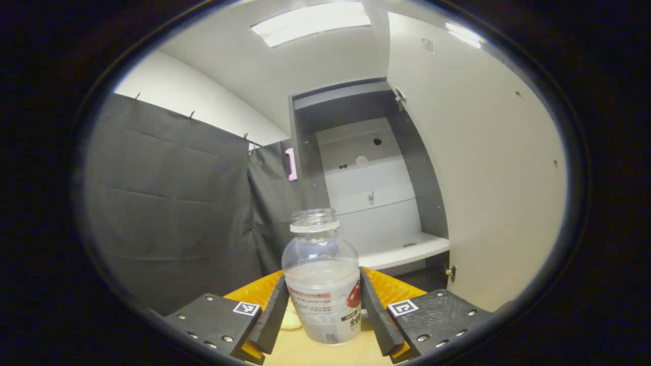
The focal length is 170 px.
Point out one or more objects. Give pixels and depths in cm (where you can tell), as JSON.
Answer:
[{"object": "coaster", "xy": [291, 320]}, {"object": "clear capless bottle", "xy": [321, 284]}, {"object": "wooden table", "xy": [285, 351]}, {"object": "cabinet", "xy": [376, 203], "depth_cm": 70.4}, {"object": "white shelf", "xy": [402, 251], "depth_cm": 42.4}]

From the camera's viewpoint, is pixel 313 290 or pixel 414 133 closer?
pixel 313 290

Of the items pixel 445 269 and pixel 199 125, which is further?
pixel 199 125

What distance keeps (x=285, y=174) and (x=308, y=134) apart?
0.744m

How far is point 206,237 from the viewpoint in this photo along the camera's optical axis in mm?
795

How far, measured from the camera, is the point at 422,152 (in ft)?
1.491

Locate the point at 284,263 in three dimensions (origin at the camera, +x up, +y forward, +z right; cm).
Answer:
(-7.1, 11.3, -3.2)

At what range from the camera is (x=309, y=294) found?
9.1 cm

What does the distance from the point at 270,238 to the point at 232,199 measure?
17.79 inches

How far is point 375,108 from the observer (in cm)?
62.3

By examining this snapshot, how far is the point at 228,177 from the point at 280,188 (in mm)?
447

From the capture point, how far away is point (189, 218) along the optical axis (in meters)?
0.728

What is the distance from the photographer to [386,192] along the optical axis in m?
0.696

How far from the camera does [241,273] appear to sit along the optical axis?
89.1 centimetres

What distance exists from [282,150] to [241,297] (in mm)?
1506

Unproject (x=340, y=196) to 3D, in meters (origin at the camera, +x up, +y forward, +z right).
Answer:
(-0.061, 0.759, 0.080)

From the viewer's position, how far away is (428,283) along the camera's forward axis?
0.413 m
